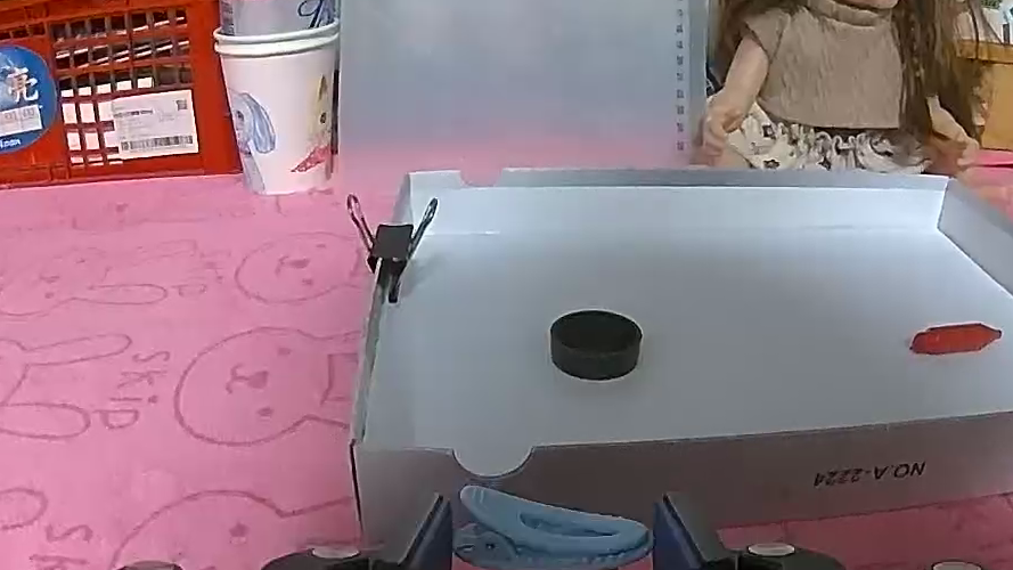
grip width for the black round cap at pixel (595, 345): 33 millimeters
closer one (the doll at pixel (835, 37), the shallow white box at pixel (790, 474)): The shallow white box
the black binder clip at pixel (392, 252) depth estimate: 330 millimeters
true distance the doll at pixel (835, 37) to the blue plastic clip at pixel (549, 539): 430 millimeters
